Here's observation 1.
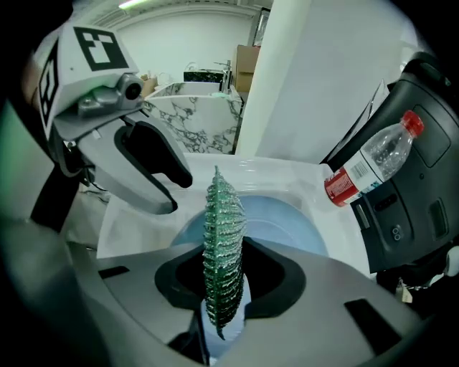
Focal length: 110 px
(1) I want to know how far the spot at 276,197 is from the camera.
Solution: Roughly 19.3 cm from the viewpoint.
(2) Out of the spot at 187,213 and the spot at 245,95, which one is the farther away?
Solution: That would be the spot at 245,95.
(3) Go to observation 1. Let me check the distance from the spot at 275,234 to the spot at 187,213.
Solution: I get 14.9 cm.
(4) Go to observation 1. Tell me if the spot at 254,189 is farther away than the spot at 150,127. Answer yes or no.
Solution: Yes.
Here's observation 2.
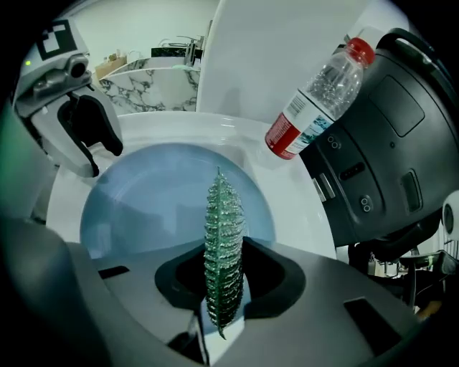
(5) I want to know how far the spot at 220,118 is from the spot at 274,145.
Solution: Approximately 12.3 cm.
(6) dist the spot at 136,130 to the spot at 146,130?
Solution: Around 2.2 cm.
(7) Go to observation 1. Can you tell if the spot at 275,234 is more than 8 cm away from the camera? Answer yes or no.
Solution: Yes.
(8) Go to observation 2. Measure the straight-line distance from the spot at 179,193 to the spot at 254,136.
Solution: Somewhere around 18.5 cm.
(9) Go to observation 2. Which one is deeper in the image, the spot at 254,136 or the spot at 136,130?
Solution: That would be the spot at 254,136.
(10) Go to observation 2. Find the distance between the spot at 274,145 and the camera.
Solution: 15.7 cm from the camera.
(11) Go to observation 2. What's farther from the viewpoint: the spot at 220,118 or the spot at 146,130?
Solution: That would be the spot at 220,118.
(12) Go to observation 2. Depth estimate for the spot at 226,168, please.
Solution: I'd say 16.7 cm.
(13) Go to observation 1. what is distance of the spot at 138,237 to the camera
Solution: Roughly 12.9 cm from the viewpoint.
